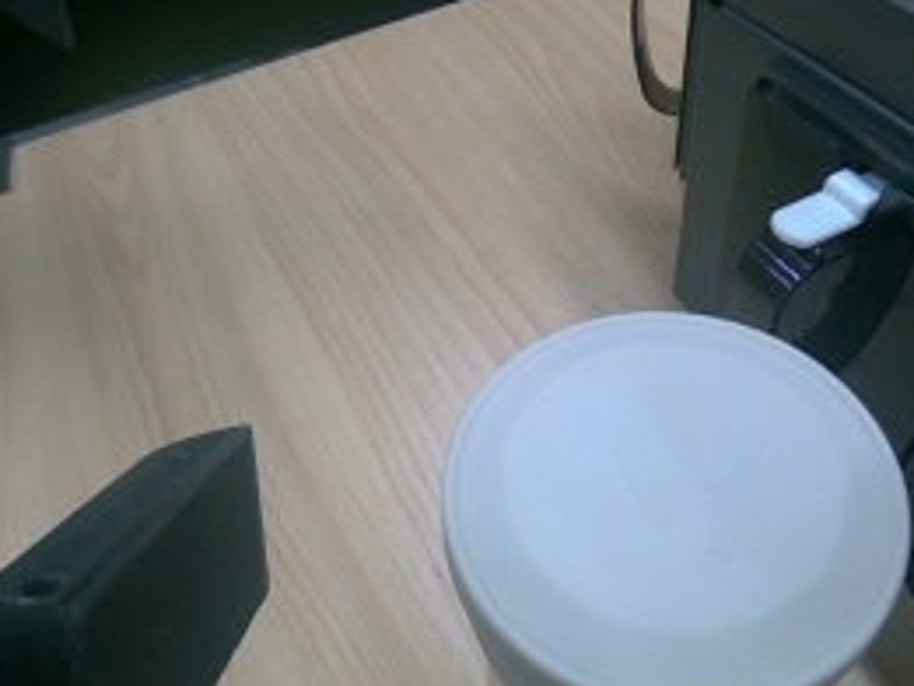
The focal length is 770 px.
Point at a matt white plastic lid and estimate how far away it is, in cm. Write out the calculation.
Pixel: (677, 502)
Opposite edges: (446, 533), (905, 533)
Apparent size = 905 − 446 = 459 px
Real size ≈ 5.8 cm
Distance from the camera = focal length × real size ÷ apparent size = 770 × 5.8 ÷ 459 = 9.7 cm
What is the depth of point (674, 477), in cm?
10.9
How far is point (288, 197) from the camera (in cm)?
39.8
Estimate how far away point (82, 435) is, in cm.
31.3
